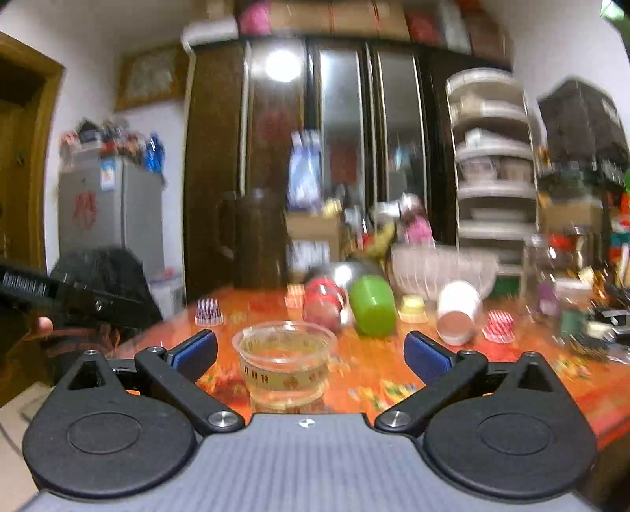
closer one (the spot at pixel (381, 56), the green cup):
green cup
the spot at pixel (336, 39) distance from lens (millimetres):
1262
